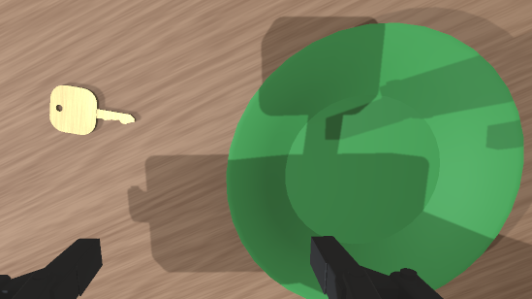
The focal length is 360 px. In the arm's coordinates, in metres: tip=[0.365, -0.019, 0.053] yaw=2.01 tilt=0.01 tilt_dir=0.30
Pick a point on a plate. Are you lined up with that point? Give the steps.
Plate: at (376, 156)
Where the gripper would land: (214, 186)
Error right in the picture ≈ 0.099 m
Error up in the picture ≈ 0.019 m
Picture right, in the arm's axes = (cos(yaw), sin(yaw)) = (cos(2.01), sin(2.01)) = (-0.425, 0.905)
Picture up, in the arm's axes = (-sin(yaw), cos(yaw)) = (-0.905, -0.425)
Move = error right × picture right + error up × picture up = 0.099 × (-0.425, 0.905) + 0.019 × (-0.905, -0.425) = (-0.059, 0.082) m
Target = tip + move = (0.365, -0.019) + (-0.059, 0.082) = (0.306, 0.063) m
Distance to move = √((-0.059)² + 0.082²) = 0.101 m
Lined up (within 0.02 m)? 0.101 ≥ 0.02, so no
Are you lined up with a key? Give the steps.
Key: at (79, 111)
Where the gripper would land: (214, 186)
Error right in the picture ≈ -0.079 m
Error up in the picture ≈ 0.048 m
Picture right, in the arm's axes = (cos(yaw), sin(yaw)) = (cos(2.01), sin(2.01)) = (-0.425, 0.905)
Picture up, in the arm's axes = (-sin(yaw), cos(yaw)) = (-0.905, -0.425)
Move = error right × picture right + error up × picture up = -0.079 × (-0.425, 0.905) + 0.048 × (-0.905, -0.425) = (-0.010, -0.092) m
Target = tip + move = (0.365, -0.019) + (-0.010, -0.092) = (0.355, -0.111) m
Distance to move = √((-0.010)² + (-0.092)²) = 0.093 m
Lined up (within 0.02 m)? 0.093 ≥ 0.02, so no
